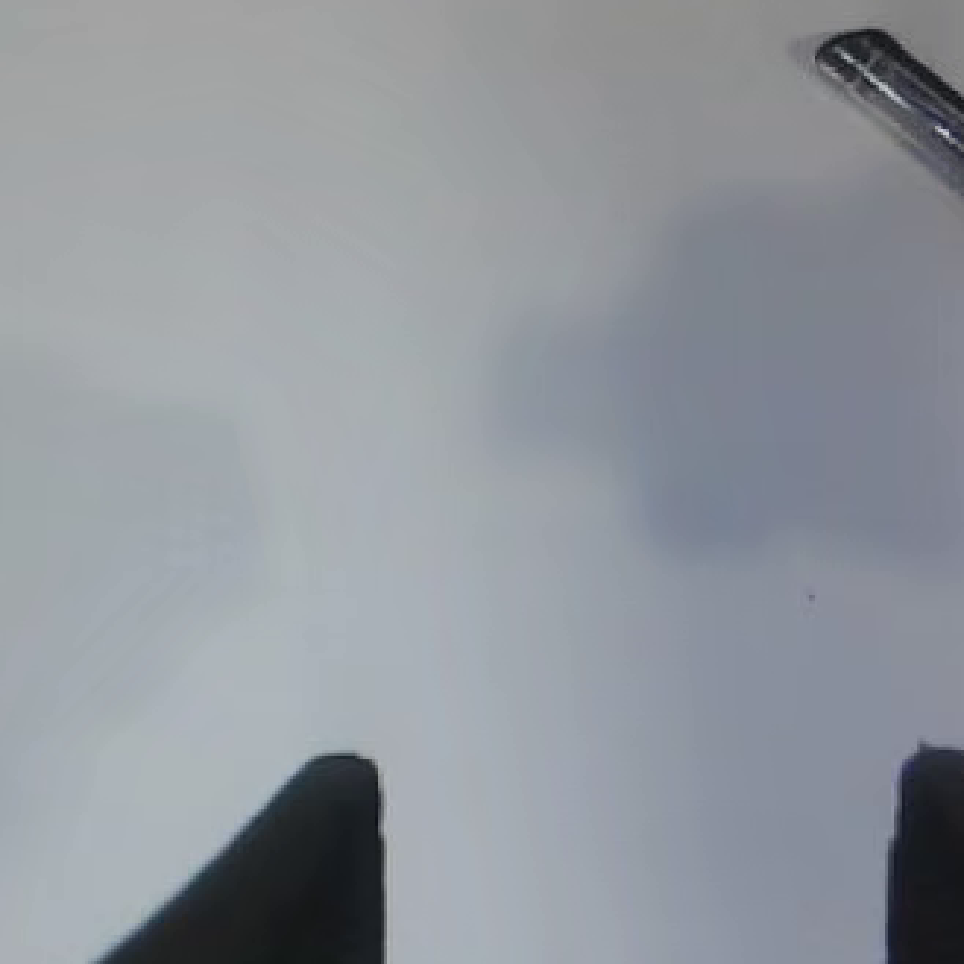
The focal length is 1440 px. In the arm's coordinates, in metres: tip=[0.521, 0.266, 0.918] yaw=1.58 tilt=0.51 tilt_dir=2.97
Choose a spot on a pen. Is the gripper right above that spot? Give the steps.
Pen: pixel (892, 86)
Spot straight below the gripper: (547, 757)
Offset right in the image ≈ 0.063 m
Offset up in the image ≈ 0.125 m
Image right, in the arm's axes = (cos(yaw), sin(yaw)) = (cos(1.58), sin(1.58)) = (-0.009, 1.000)
Image up, in the arm's axes = (-sin(yaw), cos(yaw)) = (-1.000, -0.009)
Move = offset right × image right + offset up × image up = 0.063 × (-0.009, 1.000) + 0.125 × (-1.000, -0.009) = (-0.126, 0.062) m
New position = tip + move = (0.521, 0.266) + (-0.126, 0.062) = (0.395, 0.328) m
Distance to move = √((-0.126)² + 0.062²) = 0.140 m
Lined up (within 0.02 m)? 0.140 ≥ 0.02, so no
